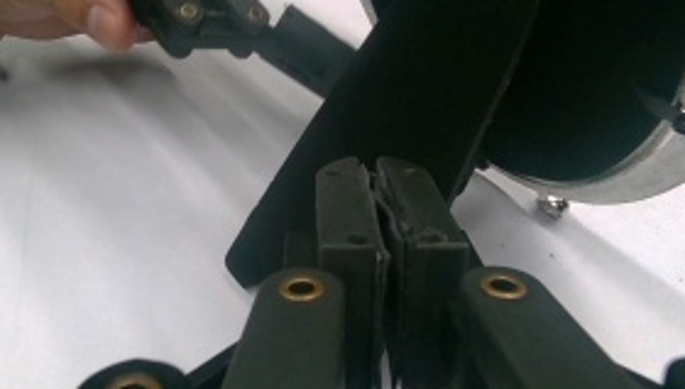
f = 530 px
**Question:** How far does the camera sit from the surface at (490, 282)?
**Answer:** Somewhere near 7.2 centimetres.

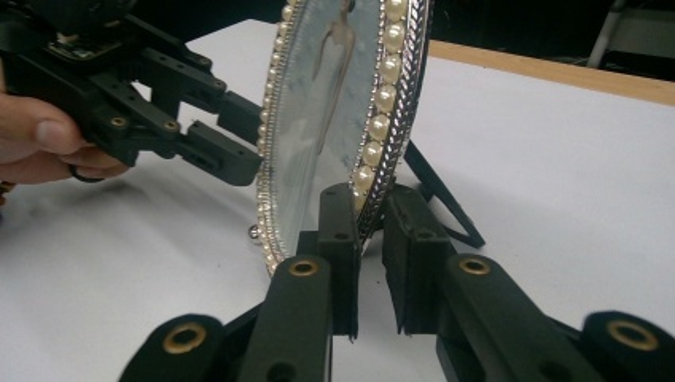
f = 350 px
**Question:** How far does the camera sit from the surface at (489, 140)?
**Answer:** Somewhere near 27.7 centimetres.

